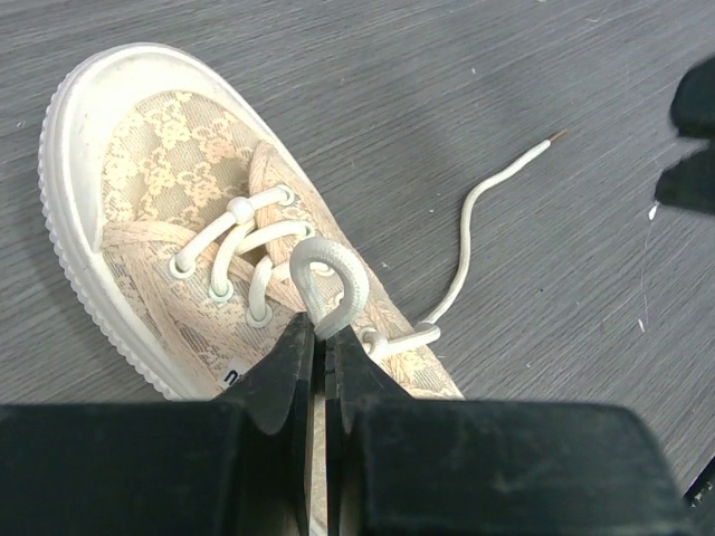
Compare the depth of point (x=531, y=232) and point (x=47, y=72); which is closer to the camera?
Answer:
point (x=47, y=72)
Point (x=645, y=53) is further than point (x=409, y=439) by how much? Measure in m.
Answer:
0.352 m
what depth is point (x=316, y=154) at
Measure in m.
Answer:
0.249 m
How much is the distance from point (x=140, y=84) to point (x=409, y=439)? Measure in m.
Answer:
0.173 m
